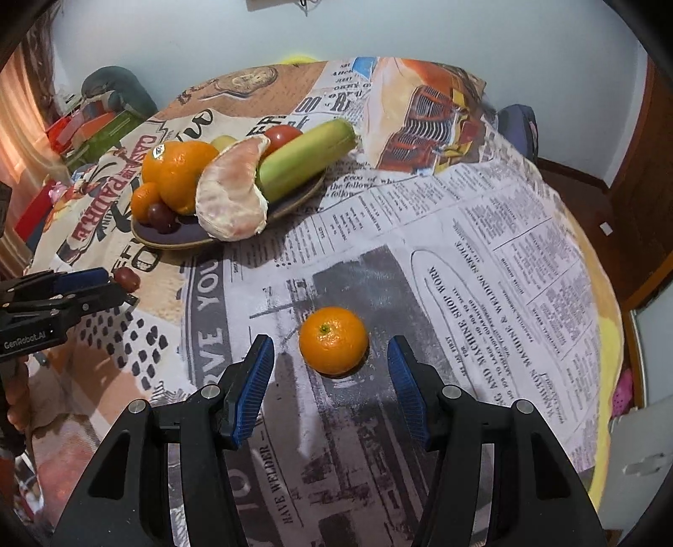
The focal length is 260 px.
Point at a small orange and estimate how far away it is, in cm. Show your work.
Pixel: (332, 335)
Edge pixels: (316, 311), (350, 370)
Apparent size = sqrt((350 - 316)^2 + (370 - 311)^2) = 68 px
Actual size: about 3.3 cm
Distance = focal length * actual size / apparent size = 260 * 3.3 / 68 = 12.6 cm
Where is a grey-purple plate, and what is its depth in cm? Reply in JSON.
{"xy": [190, 230], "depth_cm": 18.8}
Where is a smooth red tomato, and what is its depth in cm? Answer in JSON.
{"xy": [281, 135], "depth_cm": 20.3}
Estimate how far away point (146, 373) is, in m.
0.128
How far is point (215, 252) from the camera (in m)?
0.180
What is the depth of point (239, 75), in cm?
40.6
